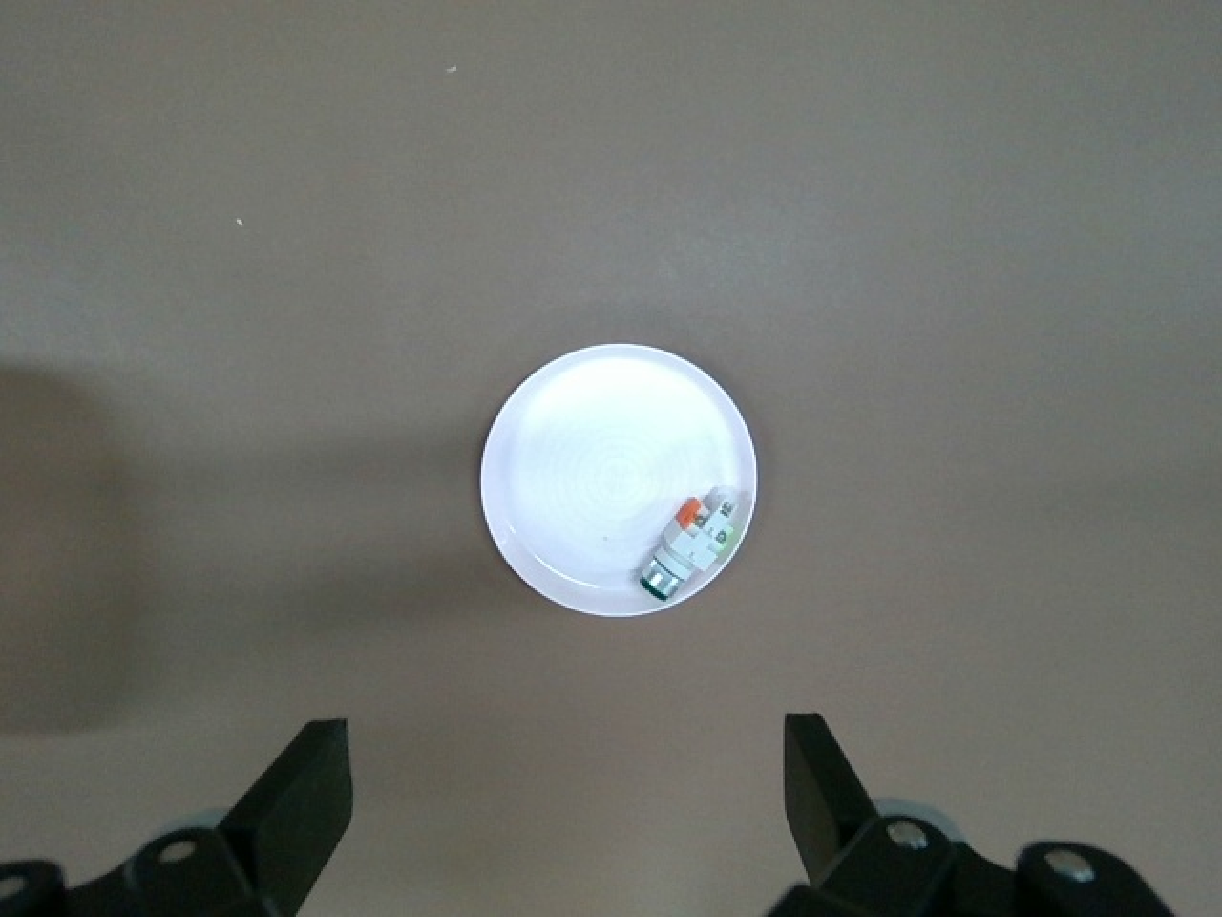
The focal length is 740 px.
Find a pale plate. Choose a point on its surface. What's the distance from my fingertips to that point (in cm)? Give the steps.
Where the fingertips would meet: at (566, 730), depth ≈ 16.4 cm
Pale plate: at (617, 434), depth ≈ 50.1 cm
Ahead = object depth − fingertip depth = 50.1 − 16.4 = 33.7 cm
Right of the fingertips ≈ 1.2 cm
Down from the fingertips ≈ -7.8 cm
Total distance = √(ahead² + right² + down²) = √(33.7² + 1.2² + (-7.8)²) = 34.6 cm
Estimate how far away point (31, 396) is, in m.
0.481
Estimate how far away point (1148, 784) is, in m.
0.568
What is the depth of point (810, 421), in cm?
51.0
